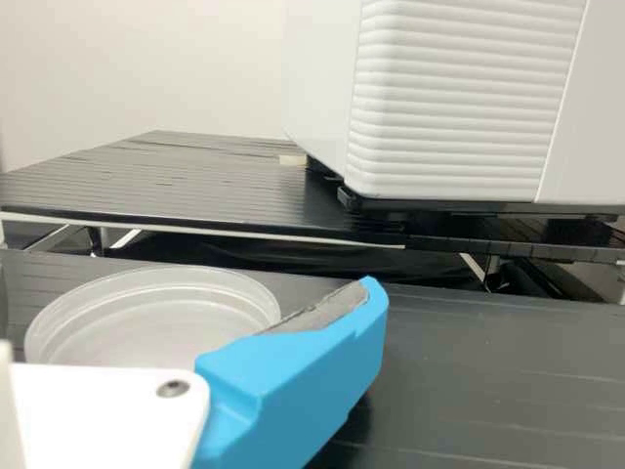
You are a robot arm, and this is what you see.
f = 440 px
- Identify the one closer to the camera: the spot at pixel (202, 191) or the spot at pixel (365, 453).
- the spot at pixel (365, 453)
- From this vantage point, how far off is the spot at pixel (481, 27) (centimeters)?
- 25.7 centimeters
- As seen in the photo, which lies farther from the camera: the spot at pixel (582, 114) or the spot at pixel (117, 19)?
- the spot at pixel (117, 19)
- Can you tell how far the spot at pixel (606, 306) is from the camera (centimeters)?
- 24.8 centimeters
